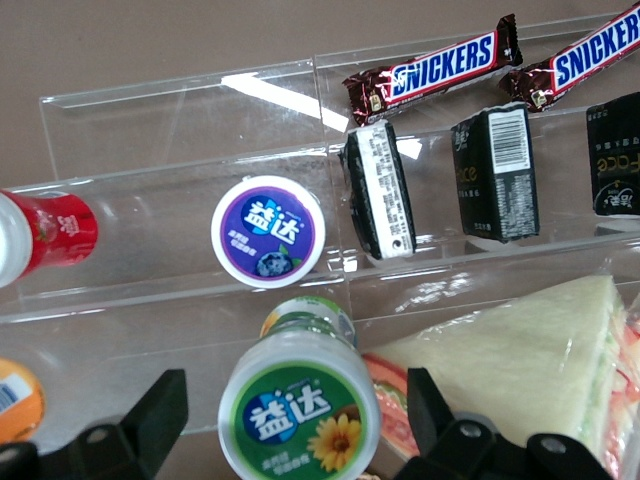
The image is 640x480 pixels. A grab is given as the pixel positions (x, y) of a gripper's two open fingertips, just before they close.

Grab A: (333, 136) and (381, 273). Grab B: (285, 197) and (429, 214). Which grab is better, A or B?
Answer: A

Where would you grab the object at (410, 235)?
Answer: [[344, 133], [393, 270]]

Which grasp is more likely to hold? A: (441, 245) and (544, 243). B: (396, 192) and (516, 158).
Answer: A

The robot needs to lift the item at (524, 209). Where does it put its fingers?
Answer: [[434, 199], [543, 173]]

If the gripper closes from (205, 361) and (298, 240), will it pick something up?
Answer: No

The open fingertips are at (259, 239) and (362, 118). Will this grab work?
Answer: No

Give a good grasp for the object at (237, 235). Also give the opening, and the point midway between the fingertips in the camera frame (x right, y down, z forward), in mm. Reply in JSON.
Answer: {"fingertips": [[257, 163], [294, 297]], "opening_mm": 77, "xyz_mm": [-27, -5, 213]}

